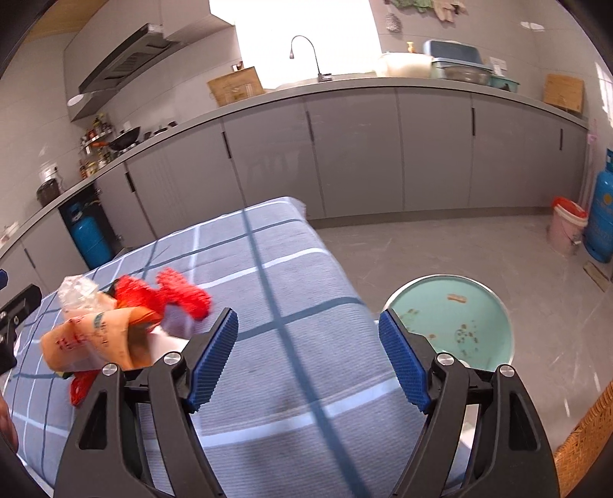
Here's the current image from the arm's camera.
Find the distance between the spot at <256, 260> and the spot at <272, 115>. (Unit: millimetres)

916 millimetres

What's farther from the viewpoint: the spot at <220, 73> or the spot at <256, 260>?

the spot at <220, 73>

In terms of distance from the camera, does the spot at <379, 299> exceed the spot at <277, 328>?

yep

In terms of depth, which comes first from the camera: the spot at <272, 115> or the spot at <292, 173>?

the spot at <272, 115>

What's the camera's distance to the spot at <185, 191> in millimetres?

1249 millimetres

Please determine how far apart the spot at <379, 299> and the spot at <277, 328> are. (Unit: millimetres)

715 millimetres

